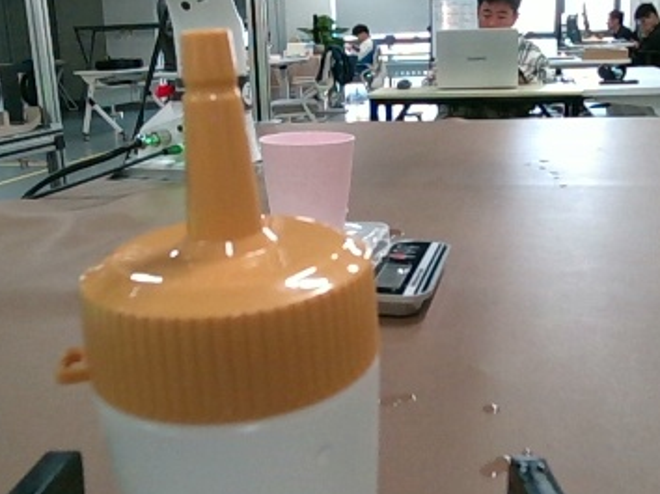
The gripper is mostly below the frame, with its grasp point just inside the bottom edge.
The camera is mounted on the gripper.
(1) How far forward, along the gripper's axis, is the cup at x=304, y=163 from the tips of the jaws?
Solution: 15.4 inches.
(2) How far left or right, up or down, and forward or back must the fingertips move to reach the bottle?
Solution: 0.3 inches left, 1.7 inches up, 2.0 inches back.
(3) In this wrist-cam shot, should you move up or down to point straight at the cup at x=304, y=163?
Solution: Up.
